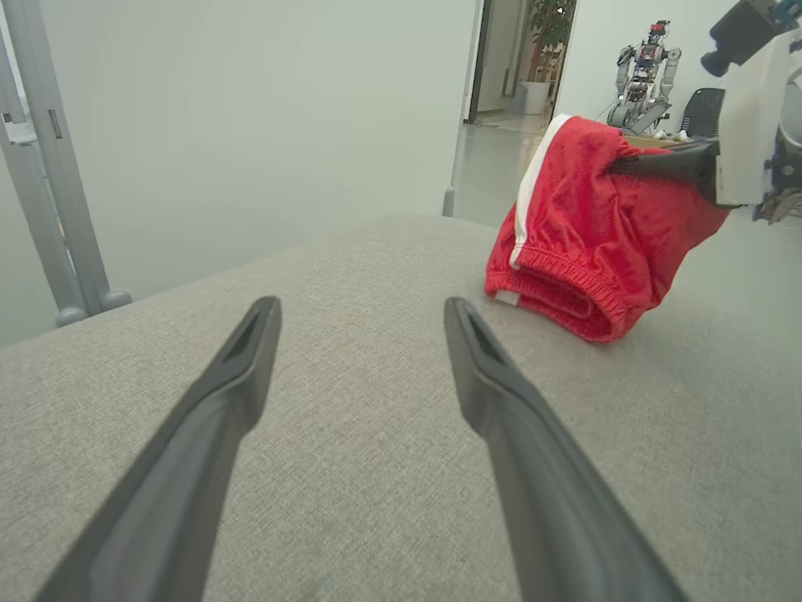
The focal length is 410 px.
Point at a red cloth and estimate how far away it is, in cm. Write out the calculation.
Pixel: (601, 231)
Opposite edges: (518, 195), (676, 269)
Span in the image = √((676 - 518)² + (269 - 195)²) = 174 px
Real span ≈ 13.1 cm
Depth = focal length × real span / span in the image = 410 × 13.1 / 174 = 30.9 cm
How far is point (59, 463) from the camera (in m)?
0.201
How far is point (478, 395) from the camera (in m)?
0.082
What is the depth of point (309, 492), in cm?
19.3
